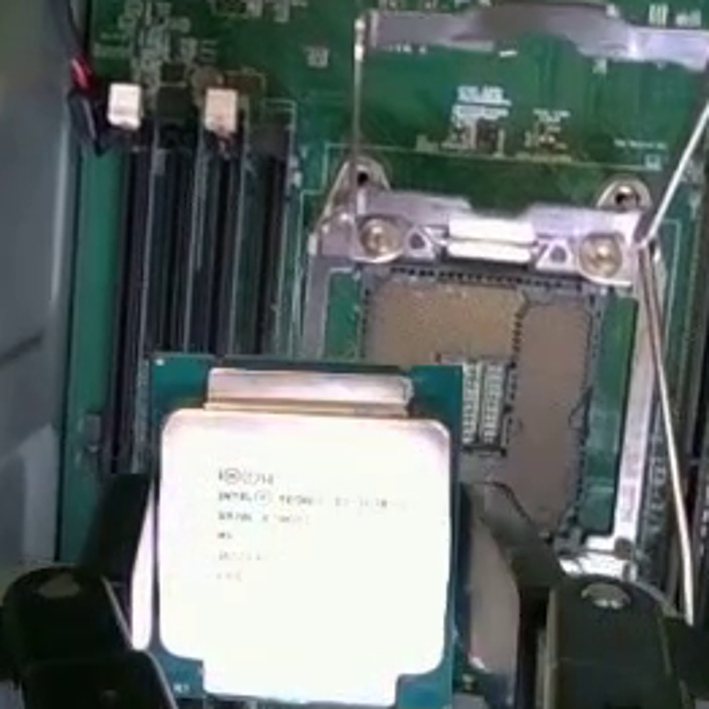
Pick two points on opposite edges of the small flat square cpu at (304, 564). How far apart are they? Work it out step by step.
True size: about 4.5 cm
Edge pixels: (304, 369), (304, 702)
Size in pixels = 702 - 369 = 333 px
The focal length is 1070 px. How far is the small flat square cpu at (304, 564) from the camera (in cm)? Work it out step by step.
Distance from the camera = focal length * true size / size in pixels = 1070 * 4.5 / 333 = 14.5 cm
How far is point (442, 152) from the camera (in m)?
0.231
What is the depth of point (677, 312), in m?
0.224
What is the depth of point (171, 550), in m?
0.147
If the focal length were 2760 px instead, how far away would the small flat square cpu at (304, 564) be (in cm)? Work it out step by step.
Distance from the camera = focal length * true size / size in pixels = 2760 * 4.5 / 333 = 37.3 cm
